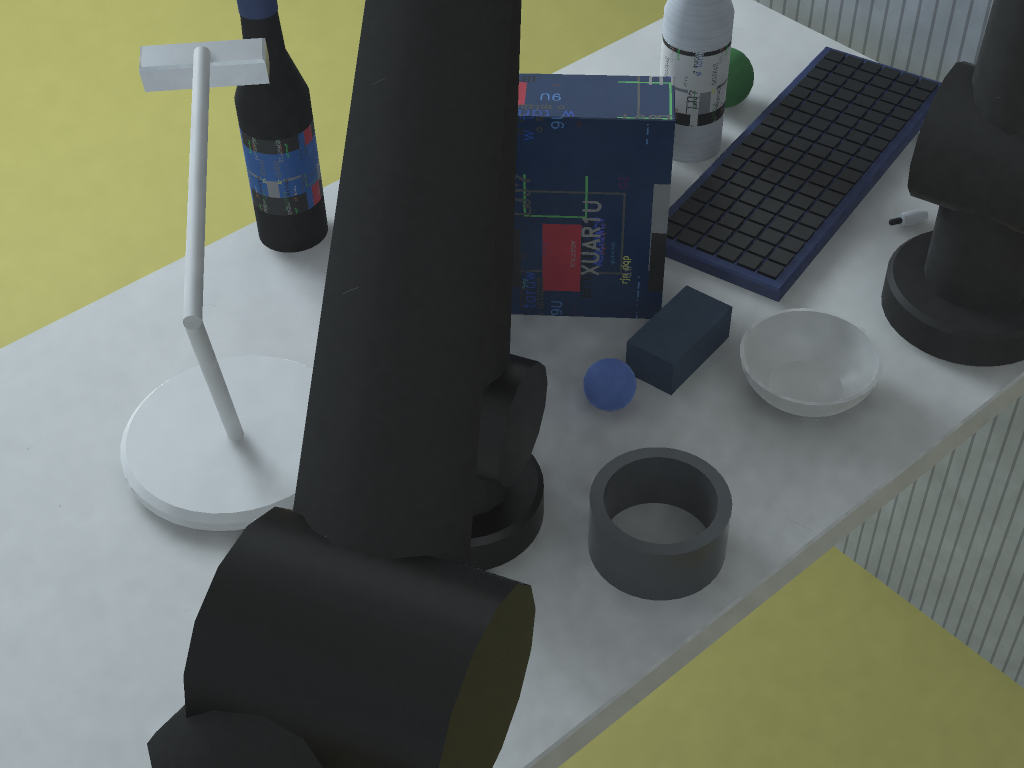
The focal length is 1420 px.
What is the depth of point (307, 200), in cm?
118.3
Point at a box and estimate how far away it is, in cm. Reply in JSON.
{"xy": [592, 194], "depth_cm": 106.1}
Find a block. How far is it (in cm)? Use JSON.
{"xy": [678, 339], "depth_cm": 108.0}
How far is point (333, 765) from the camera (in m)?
0.452
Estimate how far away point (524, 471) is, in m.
0.983
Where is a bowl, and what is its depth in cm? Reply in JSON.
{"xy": [810, 361], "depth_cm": 110.0}
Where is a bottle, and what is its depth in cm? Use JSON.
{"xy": [280, 141], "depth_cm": 113.4}
